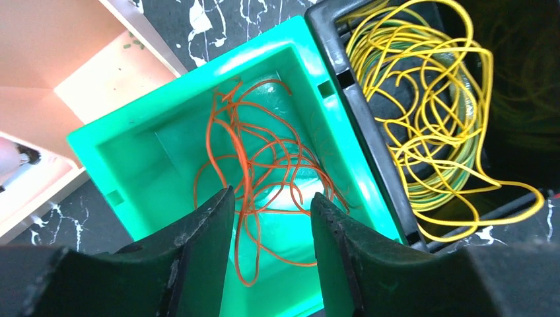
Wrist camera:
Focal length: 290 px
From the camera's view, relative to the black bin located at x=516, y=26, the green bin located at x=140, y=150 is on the left.
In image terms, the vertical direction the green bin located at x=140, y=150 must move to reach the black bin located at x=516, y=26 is up.
